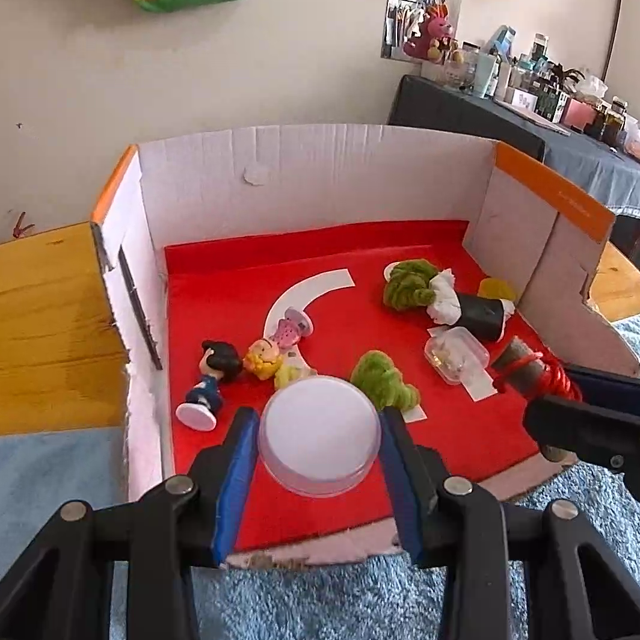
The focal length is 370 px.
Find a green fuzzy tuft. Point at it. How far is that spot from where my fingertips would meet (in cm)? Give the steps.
Where the fingertips would meet: pixel (317, 419), depth: about 13.1 cm
Green fuzzy tuft: pixel (375, 373), depth: about 18.4 cm
Ahead = object depth - fingertip depth = 18.4 - 13.1 = 5.3 cm
Right of the fingertips: about 2.9 cm
Down from the fingertips: about -0.9 cm
Straight-line distance = sqrt(ahead^2 + right^2 + down^2) = sqrt(5.3^2 + 2.9^2 + (-0.9)^2) = 6.1 cm
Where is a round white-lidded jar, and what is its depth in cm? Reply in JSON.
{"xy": [318, 441], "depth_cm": 10.7}
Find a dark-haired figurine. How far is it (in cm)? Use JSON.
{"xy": [198, 411], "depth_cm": 16.9}
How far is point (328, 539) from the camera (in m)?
0.136
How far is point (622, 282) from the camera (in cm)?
33.9
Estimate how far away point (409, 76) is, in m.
1.073
